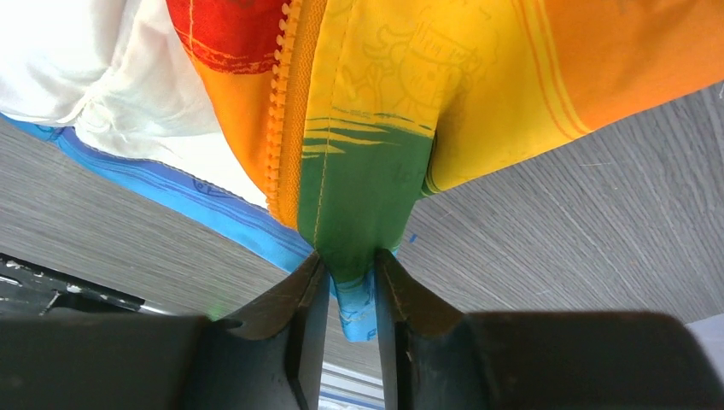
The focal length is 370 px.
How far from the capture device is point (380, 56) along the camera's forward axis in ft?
0.304

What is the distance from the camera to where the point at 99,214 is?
0.565ft

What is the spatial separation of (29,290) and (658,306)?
0.422m

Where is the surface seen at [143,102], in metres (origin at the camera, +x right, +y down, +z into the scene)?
(-0.055, -0.028, 0.094)

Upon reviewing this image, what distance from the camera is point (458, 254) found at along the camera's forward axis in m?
0.209

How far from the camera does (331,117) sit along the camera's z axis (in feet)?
0.315

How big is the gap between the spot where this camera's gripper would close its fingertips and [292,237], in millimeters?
41

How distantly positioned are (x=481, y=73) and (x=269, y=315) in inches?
3.22

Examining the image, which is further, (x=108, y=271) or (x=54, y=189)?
(x=108, y=271)

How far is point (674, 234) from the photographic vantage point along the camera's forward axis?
205mm

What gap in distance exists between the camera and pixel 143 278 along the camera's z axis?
213 mm

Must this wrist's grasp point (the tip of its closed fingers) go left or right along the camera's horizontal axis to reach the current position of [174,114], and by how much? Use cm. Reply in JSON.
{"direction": "left", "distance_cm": 4.9}

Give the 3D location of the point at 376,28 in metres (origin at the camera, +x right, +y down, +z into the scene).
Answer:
(0.005, -0.044, 0.089)

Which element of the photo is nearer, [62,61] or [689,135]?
[62,61]

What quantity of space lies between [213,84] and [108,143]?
6.4cm

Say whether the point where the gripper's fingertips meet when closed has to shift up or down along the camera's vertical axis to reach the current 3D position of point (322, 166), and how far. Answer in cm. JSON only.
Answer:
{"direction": "up", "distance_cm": 3.0}

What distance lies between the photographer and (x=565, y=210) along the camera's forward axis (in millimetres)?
185

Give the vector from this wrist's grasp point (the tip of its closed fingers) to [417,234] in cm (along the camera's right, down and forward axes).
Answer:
(3.4, -0.5, 4.4)

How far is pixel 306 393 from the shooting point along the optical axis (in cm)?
9.0

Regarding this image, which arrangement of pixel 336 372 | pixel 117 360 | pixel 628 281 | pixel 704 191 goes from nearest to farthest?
pixel 117 360, pixel 704 191, pixel 628 281, pixel 336 372

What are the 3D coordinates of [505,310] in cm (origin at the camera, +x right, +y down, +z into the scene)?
(10.5, 7.2, 26.3)

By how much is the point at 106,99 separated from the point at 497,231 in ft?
0.578

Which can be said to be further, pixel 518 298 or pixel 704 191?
pixel 518 298

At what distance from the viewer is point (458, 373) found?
44 millimetres

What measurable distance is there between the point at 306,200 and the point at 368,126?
0.091 ft

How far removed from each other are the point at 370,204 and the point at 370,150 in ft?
0.062

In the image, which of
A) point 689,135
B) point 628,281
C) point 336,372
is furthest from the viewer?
point 336,372
